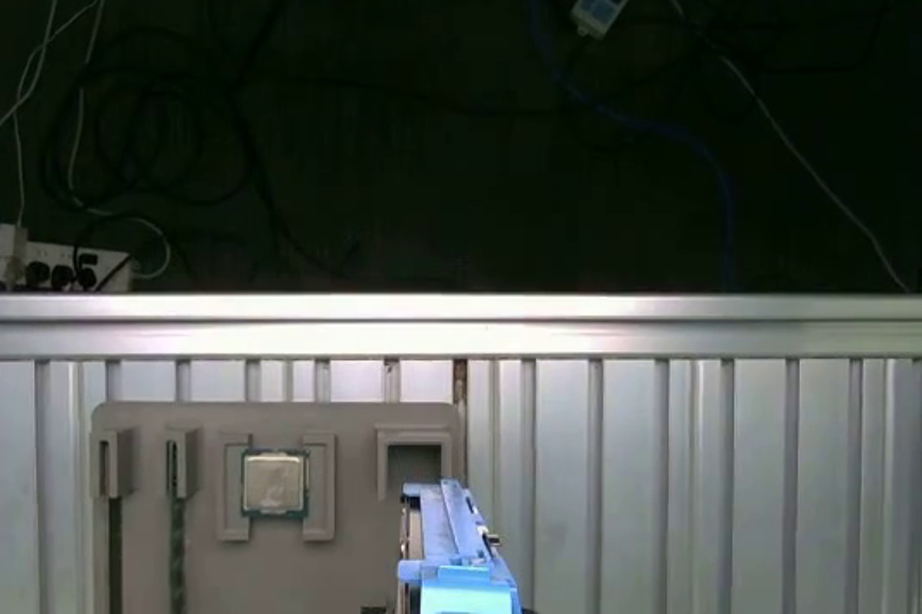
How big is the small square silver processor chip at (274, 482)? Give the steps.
Actual size ≈ 3.4 cm
Edges: (274, 452), (274, 514)
Size in pixels = 514 − 452 = 62 px
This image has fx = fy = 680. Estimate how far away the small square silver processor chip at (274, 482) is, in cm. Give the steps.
Distance = focal length × actual size / size in pixels = 680 × 3.4 / 62 = 37.3 cm
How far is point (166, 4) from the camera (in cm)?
120.5
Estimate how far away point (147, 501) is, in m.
0.381
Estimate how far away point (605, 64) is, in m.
1.240
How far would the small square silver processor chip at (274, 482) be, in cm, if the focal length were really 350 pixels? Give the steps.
Distance = focal length × actual size / size in pixels = 350 × 3.4 / 62 = 19.2 cm
